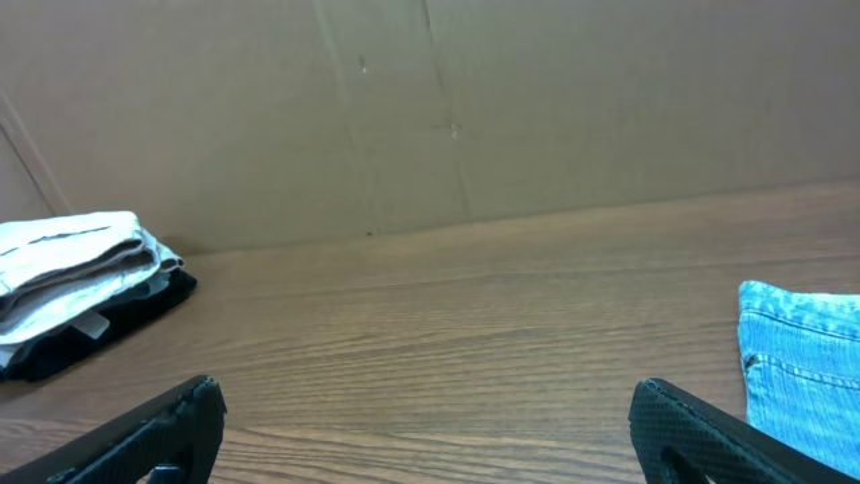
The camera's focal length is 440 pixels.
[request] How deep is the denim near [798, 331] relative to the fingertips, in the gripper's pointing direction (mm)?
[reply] 186 mm
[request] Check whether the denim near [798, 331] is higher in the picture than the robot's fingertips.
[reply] yes
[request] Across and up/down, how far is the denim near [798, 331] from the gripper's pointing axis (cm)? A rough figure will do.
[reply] 27 cm to the right and 12 cm down
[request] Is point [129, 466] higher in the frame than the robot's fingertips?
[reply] no
